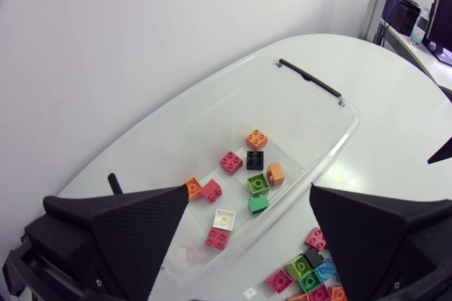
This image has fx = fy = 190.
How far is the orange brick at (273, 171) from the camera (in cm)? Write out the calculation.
Physical size ≈ 3.8 cm
Endpoints: (271, 164), (278, 184)
Apparent size = √((278 - 271)² + (184 - 164)²) = 21 px
Depth = focal length × physical size / apparent size = 190 × 3.8 / 21 = 34.4 cm
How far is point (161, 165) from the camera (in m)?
0.267
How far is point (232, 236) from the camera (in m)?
0.300
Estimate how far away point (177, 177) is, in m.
0.306
